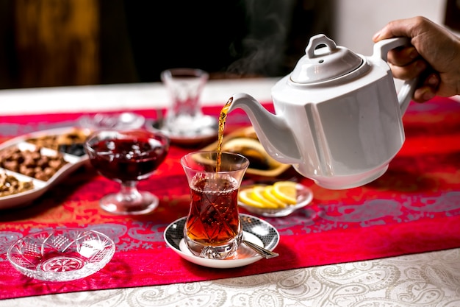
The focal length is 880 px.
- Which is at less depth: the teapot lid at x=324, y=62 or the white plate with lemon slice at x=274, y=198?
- The teapot lid is the nearer one.
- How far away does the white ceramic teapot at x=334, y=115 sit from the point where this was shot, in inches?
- Maybe 34.7 inches.
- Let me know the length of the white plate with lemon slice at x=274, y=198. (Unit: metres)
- Roughly 0.088 metres at its longest.
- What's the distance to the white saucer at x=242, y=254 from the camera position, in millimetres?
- Somewhere near 917 millimetres.
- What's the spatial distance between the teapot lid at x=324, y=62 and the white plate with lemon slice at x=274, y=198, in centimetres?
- Estimated: 21.2 centimetres.
